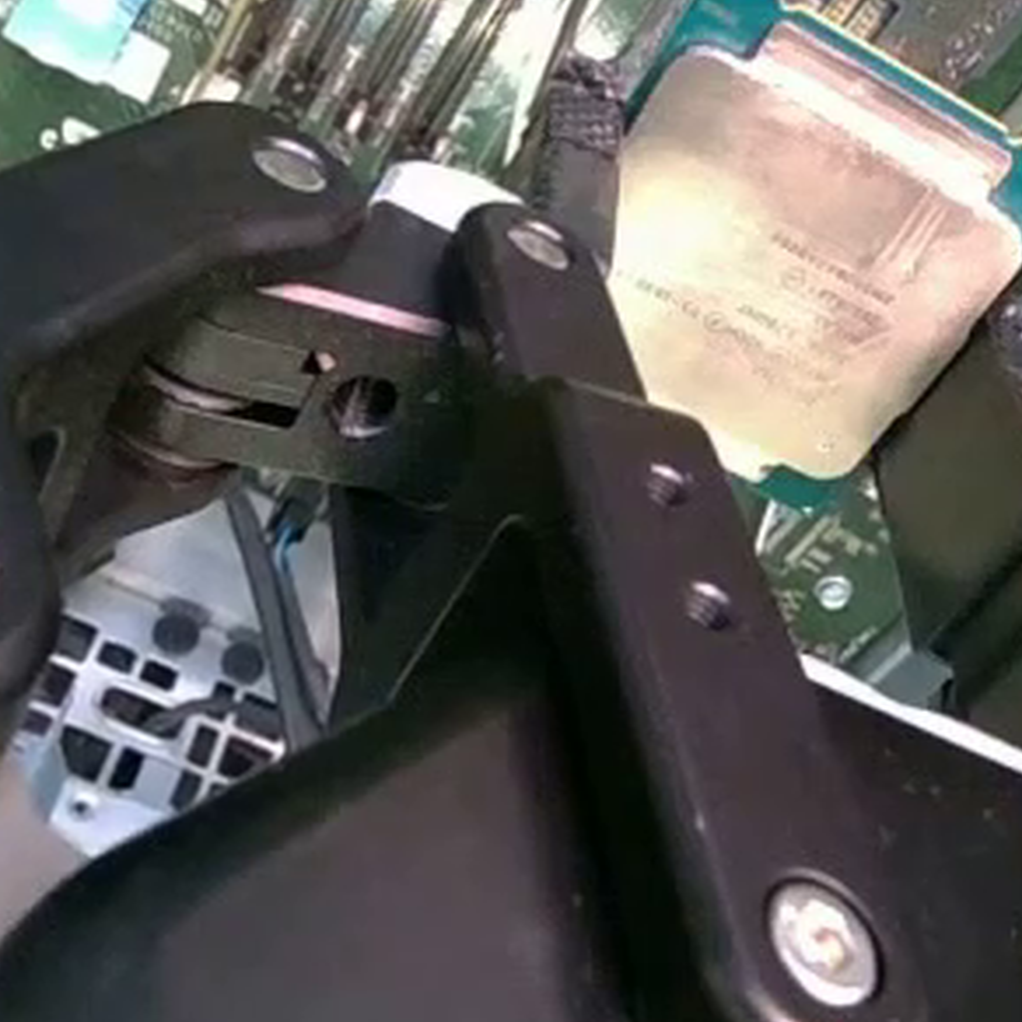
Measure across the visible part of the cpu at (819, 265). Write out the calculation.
Real span ≈ 4.3 cm
Edges: (619, 140), (957, 352)
Span in pixels = √((957 − 619)² + (352 − 140)²) = 399 px
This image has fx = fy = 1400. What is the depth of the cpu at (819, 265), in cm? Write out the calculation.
Distance from the camera = focal length × real span / span in pixels = 1400 × 4.3 / 399 = 15.1 cm
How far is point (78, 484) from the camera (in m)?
0.09
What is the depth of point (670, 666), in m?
0.07
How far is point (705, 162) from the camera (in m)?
0.14
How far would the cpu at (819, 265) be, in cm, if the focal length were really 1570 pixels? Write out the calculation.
Distance from the camera = focal length × real span / span in pixels = 1570 × 4.3 / 399 = 16.9 cm
